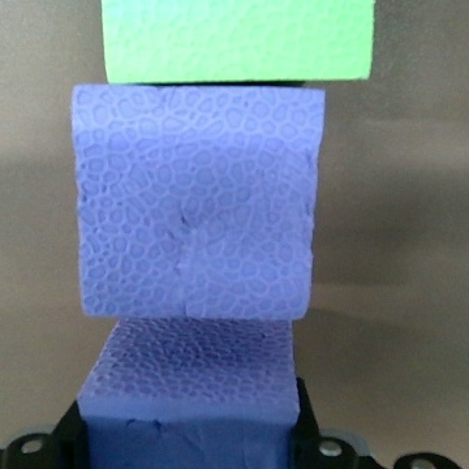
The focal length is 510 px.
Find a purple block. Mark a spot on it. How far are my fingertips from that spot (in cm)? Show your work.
Where the fingertips would meet: pixel (196, 418), depth: about 16.4 cm
Purple block: pixel (196, 176), depth: about 12.1 cm
Forward = object depth - fingertip depth = 12.1 - 16.4 = -4.3 cm
Right of the fingertips: about 0.3 cm
Down from the fingertips: about -7.4 cm
Total distance = sqrt(forward^2 + right^2 + down^2) = sqrt((-4.3)^2 + 0.3^2 + (-7.4)^2) = 8.6 cm
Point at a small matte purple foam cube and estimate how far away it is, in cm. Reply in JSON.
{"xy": [188, 400], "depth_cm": 12.1}
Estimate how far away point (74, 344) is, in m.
0.195
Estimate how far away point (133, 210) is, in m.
0.123
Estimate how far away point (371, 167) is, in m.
0.180
